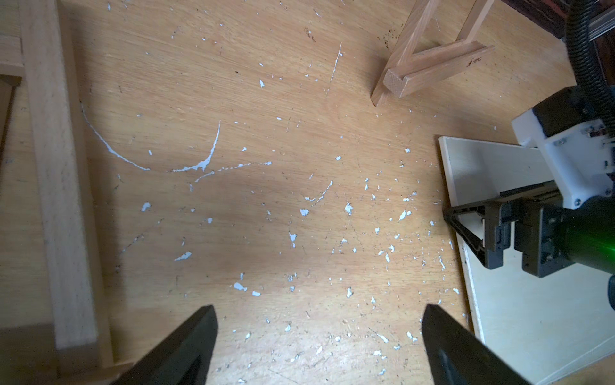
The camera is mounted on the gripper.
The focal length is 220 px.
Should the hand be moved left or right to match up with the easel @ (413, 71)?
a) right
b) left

a

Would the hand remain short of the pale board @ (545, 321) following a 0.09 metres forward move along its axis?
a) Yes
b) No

a

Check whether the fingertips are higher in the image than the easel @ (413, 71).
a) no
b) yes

a

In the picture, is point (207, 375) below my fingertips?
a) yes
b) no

a

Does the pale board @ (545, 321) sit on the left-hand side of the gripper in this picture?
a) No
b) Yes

a

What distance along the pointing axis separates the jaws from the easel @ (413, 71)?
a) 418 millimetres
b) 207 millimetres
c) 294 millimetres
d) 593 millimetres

b

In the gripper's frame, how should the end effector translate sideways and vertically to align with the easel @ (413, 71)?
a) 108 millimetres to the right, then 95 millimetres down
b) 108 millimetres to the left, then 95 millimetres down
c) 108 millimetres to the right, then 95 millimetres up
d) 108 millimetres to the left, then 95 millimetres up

c

